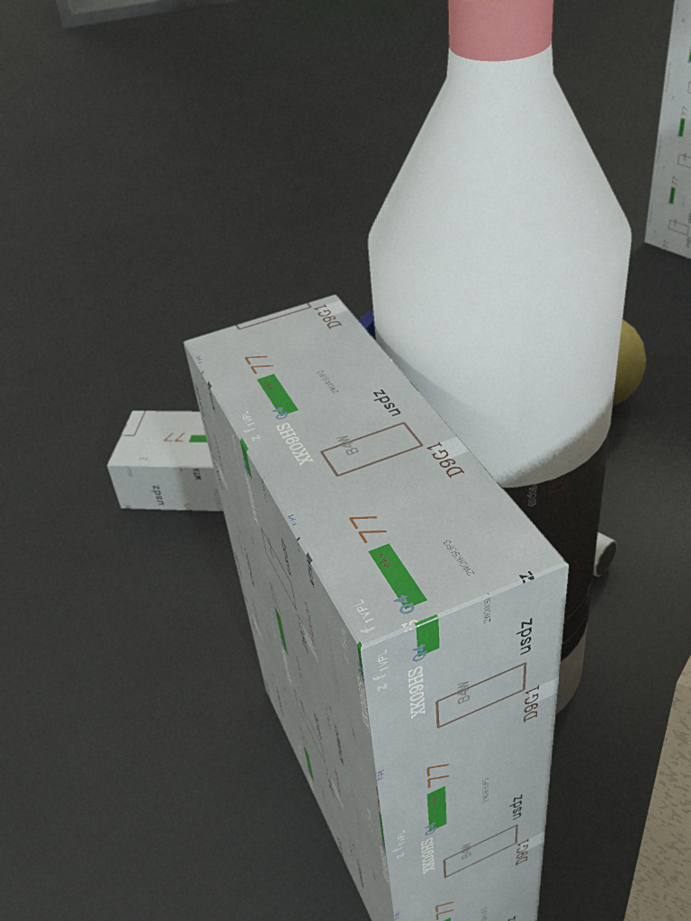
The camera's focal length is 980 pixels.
Is the separation between the bottle located at [511, 283] and the camera under 100mm? Answer in JSON. -> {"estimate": false}
More than 200mm between the camera and the box located at [389, 612]? Answer in JSON. -> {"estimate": true}
Which is farther from the spot the photo was taken from, the surface at [405, 663] or the surface at [461, 833]? Answer in JSON. -> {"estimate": "surface at [461, 833]"}
Camera-wise, the surface at [529, 393] or the surface at [381, 791], which is closer? Answer in JSON. -> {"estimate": "surface at [381, 791]"}
Which one is deeper in the image, the surface at [186, 706] or the surface at [408, 343]? Answer in JSON. -> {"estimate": "surface at [186, 706]"}
Can you measure the box located at [389, 612] to the bottle located at [511, 283] (millimeters)? Answer in JSON. -> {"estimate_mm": 114}
